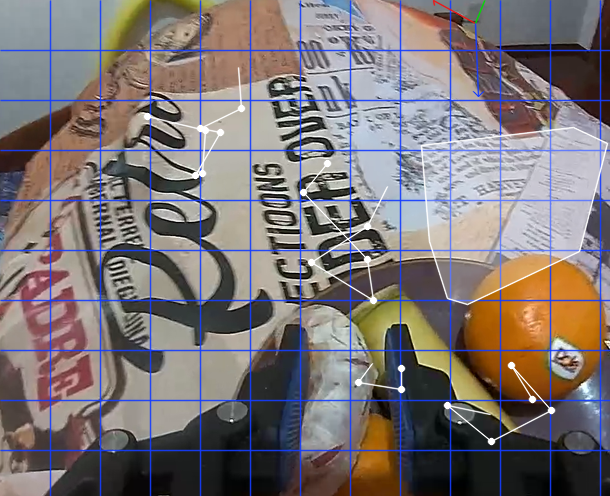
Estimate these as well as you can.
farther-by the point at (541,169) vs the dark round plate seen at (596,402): 11.9 centimetres
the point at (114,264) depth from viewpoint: 24.1 centimetres
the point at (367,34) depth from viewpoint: 43.5 centimetres
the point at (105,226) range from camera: 25.6 centimetres
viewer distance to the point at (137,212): 27.4 centimetres
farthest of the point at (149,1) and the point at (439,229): the point at (149,1)
